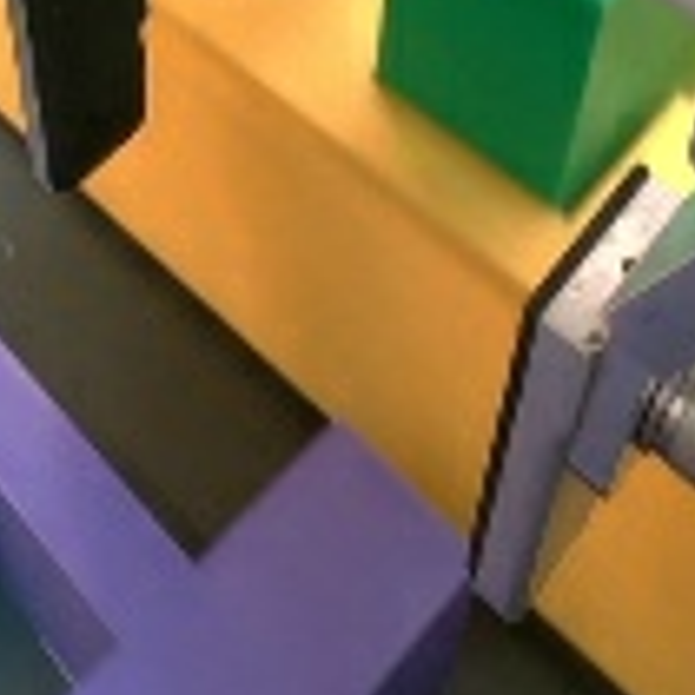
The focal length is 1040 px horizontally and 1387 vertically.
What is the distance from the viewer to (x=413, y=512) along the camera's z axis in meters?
0.165

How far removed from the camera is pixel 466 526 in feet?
0.630

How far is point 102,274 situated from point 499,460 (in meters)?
0.130

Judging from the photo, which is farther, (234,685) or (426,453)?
(426,453)

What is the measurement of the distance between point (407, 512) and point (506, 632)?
37mm

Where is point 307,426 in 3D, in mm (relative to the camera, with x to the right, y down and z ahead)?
(-8, 12, 212)

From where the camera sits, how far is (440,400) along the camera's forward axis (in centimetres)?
18.3

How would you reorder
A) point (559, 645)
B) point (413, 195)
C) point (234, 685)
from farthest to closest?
1. point (559, 645)
2. point (413, 195)
3. point (234, 685)

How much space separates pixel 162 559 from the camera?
0.513ft

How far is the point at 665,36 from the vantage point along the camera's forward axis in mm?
171

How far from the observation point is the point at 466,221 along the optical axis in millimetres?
166

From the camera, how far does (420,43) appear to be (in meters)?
0.174

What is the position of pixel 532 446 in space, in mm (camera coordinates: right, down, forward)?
(20, 9, 118)

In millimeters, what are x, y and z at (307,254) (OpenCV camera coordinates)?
(-8, -12, 191)

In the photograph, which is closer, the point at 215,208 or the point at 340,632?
the point at 340,632

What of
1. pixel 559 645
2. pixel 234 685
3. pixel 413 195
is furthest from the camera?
pixel 559 645

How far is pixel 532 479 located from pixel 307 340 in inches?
3.46

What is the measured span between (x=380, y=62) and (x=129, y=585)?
0.078 metres

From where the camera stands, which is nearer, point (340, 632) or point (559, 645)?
point (340, 632)

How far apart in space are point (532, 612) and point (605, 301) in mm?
92

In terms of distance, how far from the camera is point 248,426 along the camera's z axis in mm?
210

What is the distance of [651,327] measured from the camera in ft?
0.346
